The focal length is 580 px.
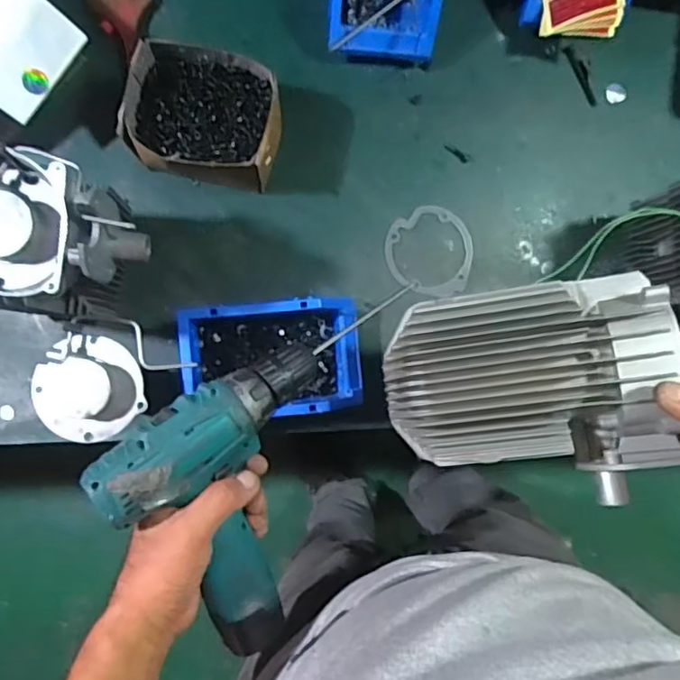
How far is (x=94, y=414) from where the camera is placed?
0.503m

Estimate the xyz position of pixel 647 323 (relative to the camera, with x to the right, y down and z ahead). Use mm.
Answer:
(212, -12, 400)

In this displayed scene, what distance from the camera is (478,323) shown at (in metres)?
0.441

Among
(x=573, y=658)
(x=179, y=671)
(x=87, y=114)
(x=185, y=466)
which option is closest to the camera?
(x=573, y=658)

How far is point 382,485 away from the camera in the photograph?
1.394m

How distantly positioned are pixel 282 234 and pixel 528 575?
0.445 metres

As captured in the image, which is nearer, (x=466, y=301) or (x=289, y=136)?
(x=466, y=301)

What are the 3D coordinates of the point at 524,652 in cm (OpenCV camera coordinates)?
(8.4, 14.1, 26.2)

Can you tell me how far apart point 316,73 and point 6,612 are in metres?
1.427

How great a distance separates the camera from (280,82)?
2.117 ft

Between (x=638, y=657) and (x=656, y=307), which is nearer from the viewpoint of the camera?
(x=638, y=657)

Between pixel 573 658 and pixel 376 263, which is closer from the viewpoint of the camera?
pixel 573 658

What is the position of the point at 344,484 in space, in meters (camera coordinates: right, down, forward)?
(0.008, 0.302, 1.207)

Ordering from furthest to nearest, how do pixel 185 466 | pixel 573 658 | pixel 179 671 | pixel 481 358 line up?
pixel 179 671
pixel 481 358
pixel 185 466
pixel 573 658

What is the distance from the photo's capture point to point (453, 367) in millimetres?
453

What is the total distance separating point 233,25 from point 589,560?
1.349 metres

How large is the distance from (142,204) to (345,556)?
0.449m

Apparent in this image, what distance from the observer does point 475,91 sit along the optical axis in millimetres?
675

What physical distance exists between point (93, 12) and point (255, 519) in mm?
570

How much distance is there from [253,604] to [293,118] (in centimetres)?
50.7

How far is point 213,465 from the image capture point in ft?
1.346

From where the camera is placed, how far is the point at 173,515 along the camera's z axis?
40.5cm

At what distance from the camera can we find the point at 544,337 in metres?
0.433
